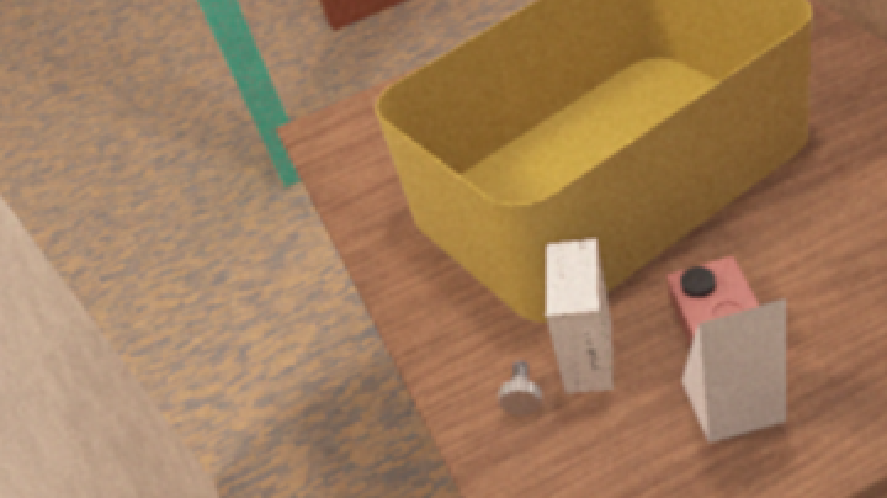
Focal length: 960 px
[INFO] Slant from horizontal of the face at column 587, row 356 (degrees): 90
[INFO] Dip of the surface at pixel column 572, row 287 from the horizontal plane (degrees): 0
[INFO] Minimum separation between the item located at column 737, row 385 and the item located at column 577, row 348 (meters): 0.062
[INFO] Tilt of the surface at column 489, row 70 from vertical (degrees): 0
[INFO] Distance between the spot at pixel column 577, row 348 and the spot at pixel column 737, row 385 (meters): 0.141
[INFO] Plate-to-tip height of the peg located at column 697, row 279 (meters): 0.009
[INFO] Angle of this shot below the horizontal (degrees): 42
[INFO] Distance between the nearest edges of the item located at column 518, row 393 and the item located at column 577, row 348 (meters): 0.022
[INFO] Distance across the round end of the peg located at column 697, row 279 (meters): 0.033
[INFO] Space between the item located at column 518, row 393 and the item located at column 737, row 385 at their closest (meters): 0.127
